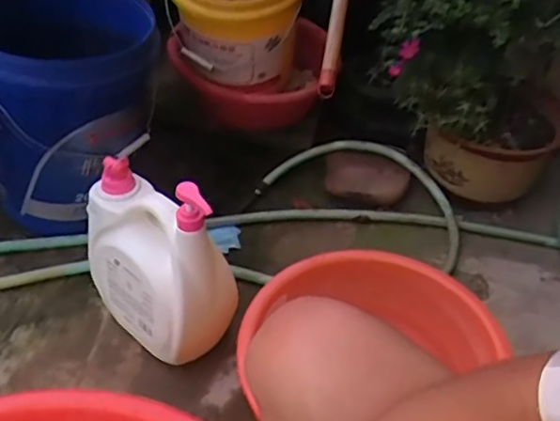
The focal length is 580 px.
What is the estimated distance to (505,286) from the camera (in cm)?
100.4

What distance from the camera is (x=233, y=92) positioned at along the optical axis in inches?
45.98

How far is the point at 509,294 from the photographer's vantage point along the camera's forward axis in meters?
0.984

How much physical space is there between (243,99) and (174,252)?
493 millimetres

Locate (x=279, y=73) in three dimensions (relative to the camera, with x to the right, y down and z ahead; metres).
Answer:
(-0.001, -0.289, 1.227)

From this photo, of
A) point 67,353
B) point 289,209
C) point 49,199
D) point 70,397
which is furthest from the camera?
point 289,209

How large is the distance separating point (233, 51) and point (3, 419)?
2.554ft

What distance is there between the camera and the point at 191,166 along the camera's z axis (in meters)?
1.129

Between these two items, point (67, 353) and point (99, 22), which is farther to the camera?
point (99, 22)

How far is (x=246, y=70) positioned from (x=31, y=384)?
0.697 meters

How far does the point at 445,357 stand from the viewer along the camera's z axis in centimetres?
82.7

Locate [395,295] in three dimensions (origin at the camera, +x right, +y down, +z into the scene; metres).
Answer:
(0.173, 0.127, 0.870)

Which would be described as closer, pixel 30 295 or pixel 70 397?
pixel 70 397

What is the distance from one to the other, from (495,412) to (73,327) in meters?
0.793

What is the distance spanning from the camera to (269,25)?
1.096 metres

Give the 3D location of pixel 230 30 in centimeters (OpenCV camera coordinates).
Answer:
(-9.4, -34.4, 111.0)

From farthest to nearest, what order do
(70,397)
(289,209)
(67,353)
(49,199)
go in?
(289,209), (49,199), (67,353), (70,397)

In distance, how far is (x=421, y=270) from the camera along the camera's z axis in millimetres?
881

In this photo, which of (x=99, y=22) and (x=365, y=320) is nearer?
(x=365, y=320)

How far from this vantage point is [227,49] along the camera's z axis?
1143 mm

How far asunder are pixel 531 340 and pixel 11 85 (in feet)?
2.891

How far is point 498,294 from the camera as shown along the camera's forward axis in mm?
989

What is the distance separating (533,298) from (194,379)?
57.7 centimetres
